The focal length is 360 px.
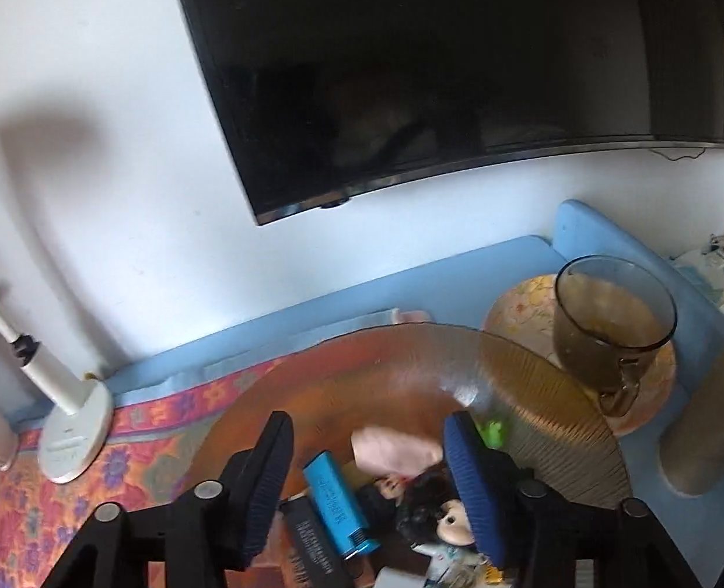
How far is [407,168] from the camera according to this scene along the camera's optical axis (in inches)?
10.39

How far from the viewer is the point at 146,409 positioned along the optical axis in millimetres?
340

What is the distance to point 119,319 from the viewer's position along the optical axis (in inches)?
15.33

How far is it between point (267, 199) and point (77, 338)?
0.373 meters

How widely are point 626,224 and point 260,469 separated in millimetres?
620

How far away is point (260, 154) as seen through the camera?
0.237 metres

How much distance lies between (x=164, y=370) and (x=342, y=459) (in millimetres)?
272

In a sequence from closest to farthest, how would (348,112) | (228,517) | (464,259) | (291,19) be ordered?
(228,517) < (291,19) < (348,112) < (464,259)

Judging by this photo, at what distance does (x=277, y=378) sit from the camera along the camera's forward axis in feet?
0.833

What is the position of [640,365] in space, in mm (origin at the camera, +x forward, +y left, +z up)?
(193, -196, -45)

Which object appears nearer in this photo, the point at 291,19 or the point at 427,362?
the point at 291,19

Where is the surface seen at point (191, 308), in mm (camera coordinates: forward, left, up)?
(407, 209, -14)

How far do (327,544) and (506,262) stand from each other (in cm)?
36.4

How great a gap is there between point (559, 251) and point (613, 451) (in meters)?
0.314

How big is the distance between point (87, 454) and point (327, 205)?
0.378 m

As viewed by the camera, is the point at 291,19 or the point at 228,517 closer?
the point at 228,517

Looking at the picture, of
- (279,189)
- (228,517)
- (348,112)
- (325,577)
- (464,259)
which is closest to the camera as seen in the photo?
(228,517)

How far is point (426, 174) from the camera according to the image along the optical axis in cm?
27.0

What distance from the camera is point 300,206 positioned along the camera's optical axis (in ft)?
0.872

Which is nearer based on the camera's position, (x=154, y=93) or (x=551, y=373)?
(x=551, y=373)

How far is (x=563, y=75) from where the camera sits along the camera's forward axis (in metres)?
0.232

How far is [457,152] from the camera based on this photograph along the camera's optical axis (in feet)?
0.863

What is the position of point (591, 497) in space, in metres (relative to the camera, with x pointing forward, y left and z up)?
(0.152, -0.134, -0.115)
